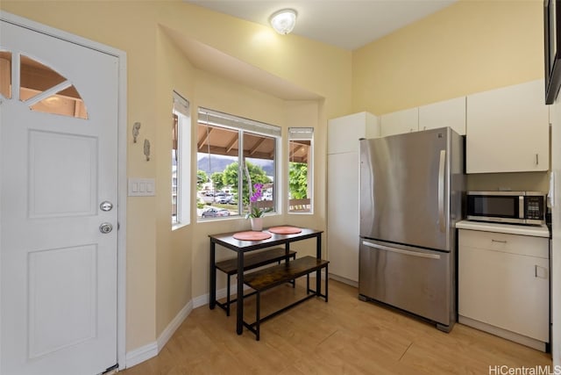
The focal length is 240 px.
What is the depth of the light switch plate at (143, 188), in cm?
170.6
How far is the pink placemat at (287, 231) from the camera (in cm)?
273.9
